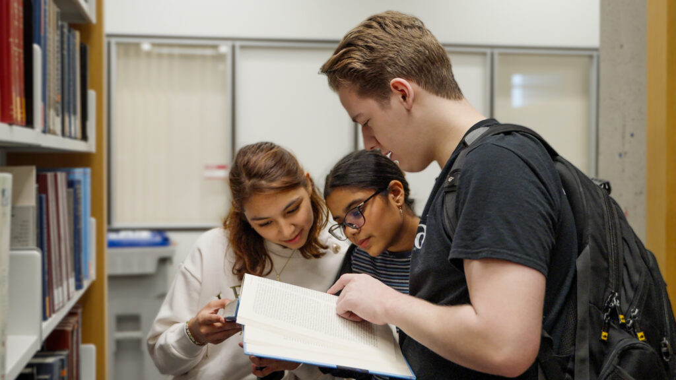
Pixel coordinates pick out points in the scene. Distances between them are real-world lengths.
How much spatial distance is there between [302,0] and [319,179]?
63.7 inches

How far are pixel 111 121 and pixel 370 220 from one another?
2442 millimetres

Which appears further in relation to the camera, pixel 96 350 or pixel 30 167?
pixel 96 350

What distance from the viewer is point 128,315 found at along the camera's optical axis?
3.05 meters

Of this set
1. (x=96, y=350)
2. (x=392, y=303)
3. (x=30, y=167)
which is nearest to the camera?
(x=392, y=303)

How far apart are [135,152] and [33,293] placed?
2.43 metres

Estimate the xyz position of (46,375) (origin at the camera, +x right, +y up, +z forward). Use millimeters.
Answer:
(-730, -466, 1302)

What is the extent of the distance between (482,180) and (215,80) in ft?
9.62

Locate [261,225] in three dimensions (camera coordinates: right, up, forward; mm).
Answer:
(-216, -99, 1462)

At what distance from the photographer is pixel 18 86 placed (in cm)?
94

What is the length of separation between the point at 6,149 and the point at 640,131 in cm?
198

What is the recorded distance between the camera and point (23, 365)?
3.11ft

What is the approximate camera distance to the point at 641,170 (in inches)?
65.6

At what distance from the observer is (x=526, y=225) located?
688mm

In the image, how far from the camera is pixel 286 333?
2.88ft

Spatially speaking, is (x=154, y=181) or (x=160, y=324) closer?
(x=160, y=324)

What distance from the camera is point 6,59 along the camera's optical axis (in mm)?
886

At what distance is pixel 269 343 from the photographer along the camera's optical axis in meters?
0.82

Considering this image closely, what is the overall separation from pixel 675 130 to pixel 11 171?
1629 mm

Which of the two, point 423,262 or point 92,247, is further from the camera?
point 92,247

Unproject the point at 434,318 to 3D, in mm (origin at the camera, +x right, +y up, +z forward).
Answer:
(141, -187, 757)

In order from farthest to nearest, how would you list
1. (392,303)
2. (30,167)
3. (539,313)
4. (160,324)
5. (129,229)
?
1. (129,229)
2. (160,324)
3. (30,167)
4. (392,303)
5. (539,313)

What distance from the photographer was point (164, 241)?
308 cm
